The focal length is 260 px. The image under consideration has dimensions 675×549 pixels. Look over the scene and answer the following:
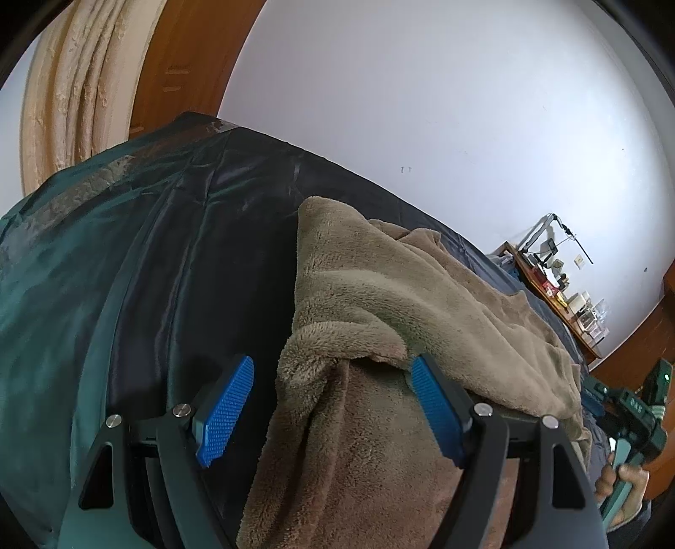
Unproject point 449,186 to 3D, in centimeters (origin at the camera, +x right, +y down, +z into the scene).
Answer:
(76.2, -64.1, 148.0)

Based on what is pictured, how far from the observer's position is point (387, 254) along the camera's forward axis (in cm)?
19.8

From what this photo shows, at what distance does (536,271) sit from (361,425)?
187.5cm

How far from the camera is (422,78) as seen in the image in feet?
3.443

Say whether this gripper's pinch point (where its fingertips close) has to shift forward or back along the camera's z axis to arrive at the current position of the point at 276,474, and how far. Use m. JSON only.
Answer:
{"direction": "back", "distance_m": 0.038}

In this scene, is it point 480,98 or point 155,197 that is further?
point 480,98

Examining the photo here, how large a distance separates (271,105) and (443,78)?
40.81 inches

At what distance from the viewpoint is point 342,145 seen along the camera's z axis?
1412 mm

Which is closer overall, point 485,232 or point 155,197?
point 155,197

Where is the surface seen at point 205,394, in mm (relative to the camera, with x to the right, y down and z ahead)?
(-44, 38, 76)

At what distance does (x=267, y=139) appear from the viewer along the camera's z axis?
0.398 meters

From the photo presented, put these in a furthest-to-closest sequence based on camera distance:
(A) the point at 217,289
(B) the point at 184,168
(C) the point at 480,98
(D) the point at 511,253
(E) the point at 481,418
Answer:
(D) the point at 511,253, (C) the point at 480,98, (B) the point at 184,168, (A) the point at 217,289, (E) the point at 481,418

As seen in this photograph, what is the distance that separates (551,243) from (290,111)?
2.076 m

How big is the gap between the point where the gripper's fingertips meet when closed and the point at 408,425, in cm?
7.1

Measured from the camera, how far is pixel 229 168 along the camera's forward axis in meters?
0.275

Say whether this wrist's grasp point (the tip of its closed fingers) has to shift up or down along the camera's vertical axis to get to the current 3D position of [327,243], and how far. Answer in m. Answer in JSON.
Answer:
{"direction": "up", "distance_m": 0.068}

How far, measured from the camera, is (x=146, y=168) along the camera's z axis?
0.207 m

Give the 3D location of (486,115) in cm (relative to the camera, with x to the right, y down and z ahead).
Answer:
(92.9, -102.9, 110.7)

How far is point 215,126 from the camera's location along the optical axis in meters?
0.361

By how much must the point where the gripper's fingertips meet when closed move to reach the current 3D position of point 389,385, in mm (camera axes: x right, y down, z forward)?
(36, 29, 23)

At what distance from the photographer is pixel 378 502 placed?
0.099 meters

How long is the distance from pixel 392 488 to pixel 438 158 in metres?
1.668

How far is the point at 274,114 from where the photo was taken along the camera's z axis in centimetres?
130.8

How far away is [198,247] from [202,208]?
5.2 cm

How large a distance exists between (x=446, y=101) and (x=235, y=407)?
1669mm

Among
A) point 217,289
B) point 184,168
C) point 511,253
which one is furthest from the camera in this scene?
point 511,253

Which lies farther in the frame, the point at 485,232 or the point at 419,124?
the point at 485,232
